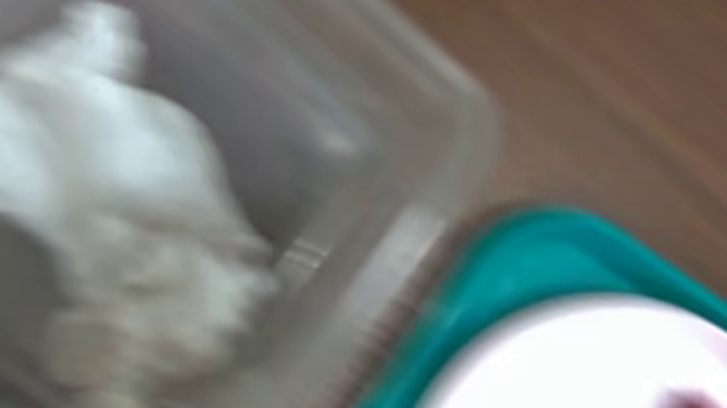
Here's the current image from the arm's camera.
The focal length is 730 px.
Which is nearest the camera out of point [154, 226] and point [529, 328]? -> Point [154, 226]
Which is nearest the camera out of point [117, 273] and point [502, 72]? -> Point [117, 273]
Which is nearest the camera out of point [97, 204] and point [253, 217]? -> Point [97, 204]
Looking at this photo, what's the depth of point [150, 76], in cm? -> 30.9 cm
